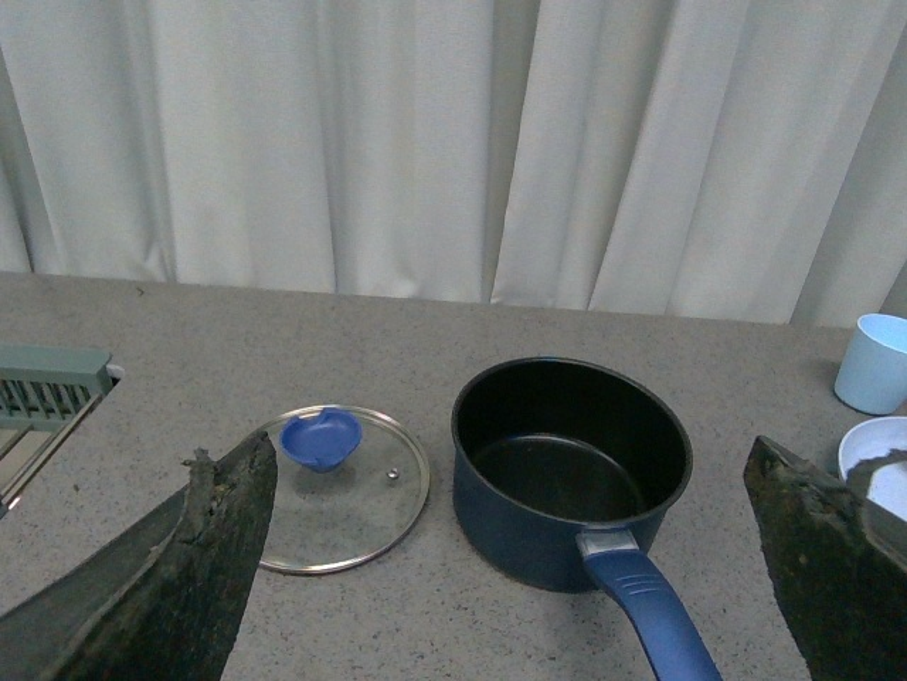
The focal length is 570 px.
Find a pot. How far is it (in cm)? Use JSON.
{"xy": [574, 461], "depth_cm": 48.4}
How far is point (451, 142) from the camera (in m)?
0.603
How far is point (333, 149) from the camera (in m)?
0.629
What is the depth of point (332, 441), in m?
0.428
